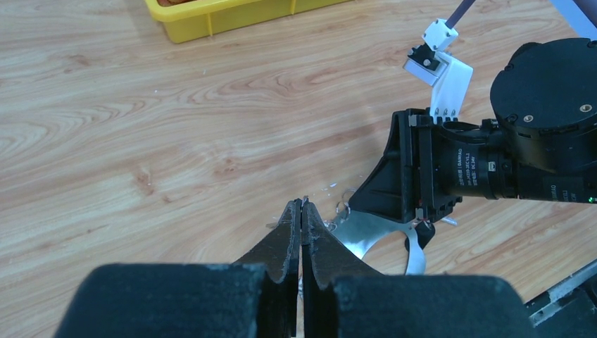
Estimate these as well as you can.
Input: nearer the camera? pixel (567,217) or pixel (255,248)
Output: Pixel (255,248)
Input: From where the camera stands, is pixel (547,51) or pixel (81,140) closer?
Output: Pixel (547,51)
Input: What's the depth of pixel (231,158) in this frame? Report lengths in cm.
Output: 35.4 cm
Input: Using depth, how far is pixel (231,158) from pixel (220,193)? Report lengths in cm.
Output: 4.4 cm
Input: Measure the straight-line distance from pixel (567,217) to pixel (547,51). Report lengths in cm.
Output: 36.1 cm
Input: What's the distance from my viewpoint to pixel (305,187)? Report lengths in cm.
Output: 35.6 cm
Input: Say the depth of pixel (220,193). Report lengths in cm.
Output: 33.6 cm
